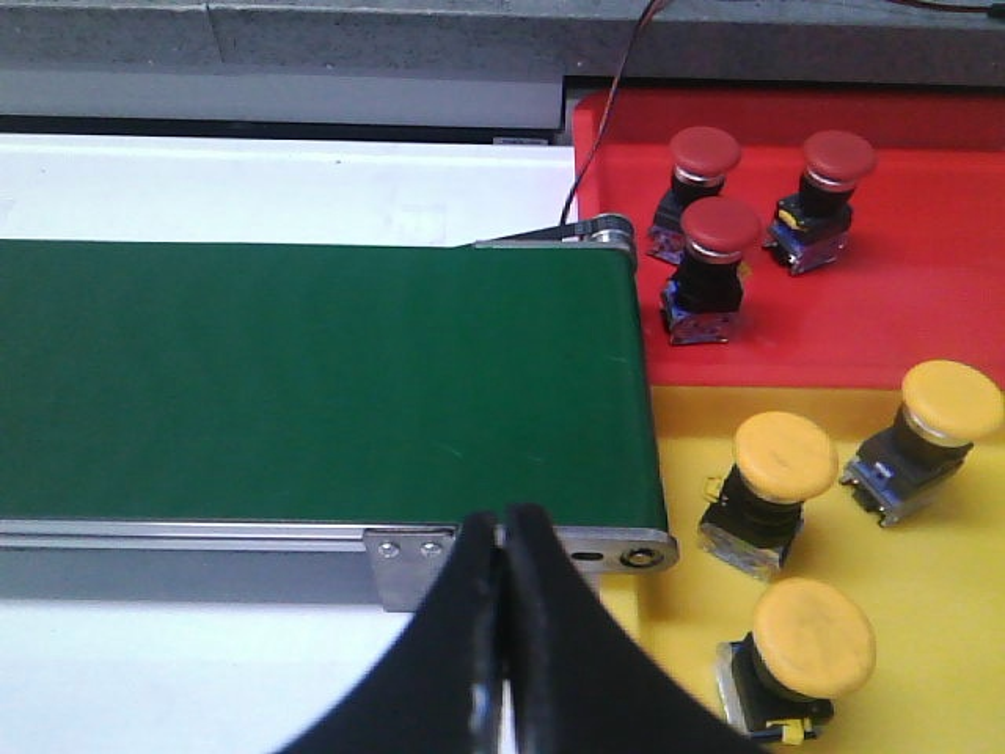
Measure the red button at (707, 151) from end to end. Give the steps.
True span ≈ 3.5 cm
Edge pixels: (672, 151), (740, 151)
Span in the image = 740 − 672 = 68 px
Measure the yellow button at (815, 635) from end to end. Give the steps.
True span ≈ 3.6 cm
Edge pixels: (779, 682), (846, 597)
Span in the image = √((846 − 779)² + (682 − 597)²) = 108 px
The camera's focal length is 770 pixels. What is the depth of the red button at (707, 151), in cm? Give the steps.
Distance = focal length × true span / span in the image = 770 × 3.5 / 68 = 39.6 cm
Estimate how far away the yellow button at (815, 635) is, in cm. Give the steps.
Distance = focal length × true span / span in the image = 770 × 3.6 / 108 = 25.7 cm
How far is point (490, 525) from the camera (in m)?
0.11
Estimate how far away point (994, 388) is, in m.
0.31
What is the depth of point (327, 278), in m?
0.36
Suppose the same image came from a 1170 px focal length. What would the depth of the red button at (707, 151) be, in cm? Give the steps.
Distance = focal length × true span / span in the image = 1170 × 3.5 / 68 = 60.2 cm
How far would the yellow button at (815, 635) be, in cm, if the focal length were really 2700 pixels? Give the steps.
Distance = focal length × true span / span in the image = 2700 × 3.6 / 108 = 90.0 cm
